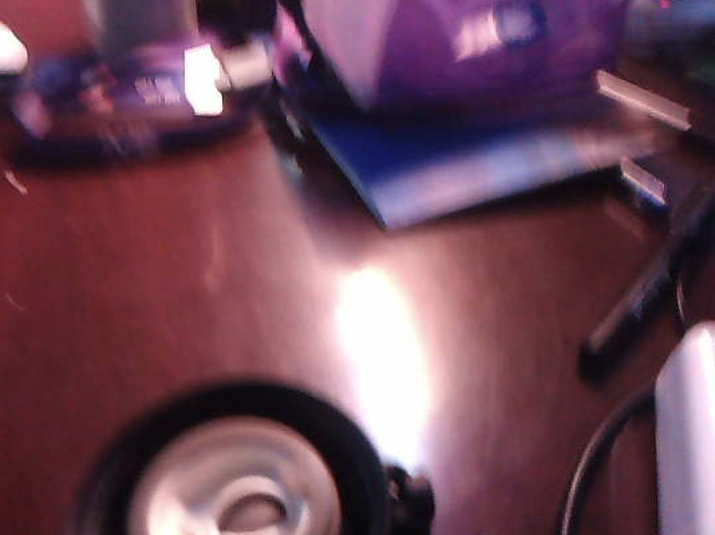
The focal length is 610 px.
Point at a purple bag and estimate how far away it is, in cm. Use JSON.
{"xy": [401, 51], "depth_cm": 26.4}
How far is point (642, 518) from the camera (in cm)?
15.9
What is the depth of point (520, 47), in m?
0.271
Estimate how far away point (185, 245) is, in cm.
24.4
